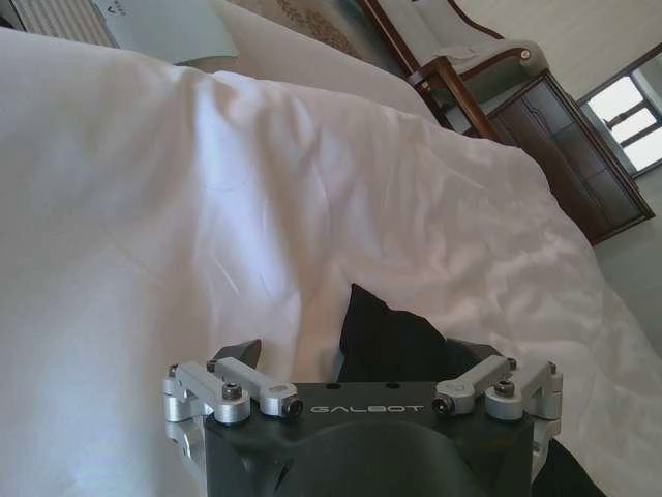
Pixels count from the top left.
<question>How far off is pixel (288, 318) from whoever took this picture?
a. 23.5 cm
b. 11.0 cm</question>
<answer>a.</answer>
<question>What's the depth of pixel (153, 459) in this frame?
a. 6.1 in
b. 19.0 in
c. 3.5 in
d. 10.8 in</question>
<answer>a.</answer>
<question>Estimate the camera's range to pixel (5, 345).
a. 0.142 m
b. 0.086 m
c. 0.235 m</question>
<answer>a.</answer>
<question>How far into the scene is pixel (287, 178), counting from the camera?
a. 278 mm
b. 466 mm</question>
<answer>a.</answer>
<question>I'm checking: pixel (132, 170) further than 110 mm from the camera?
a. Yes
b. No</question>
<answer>a.</answer>
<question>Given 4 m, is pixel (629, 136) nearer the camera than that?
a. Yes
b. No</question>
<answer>a.</answer>
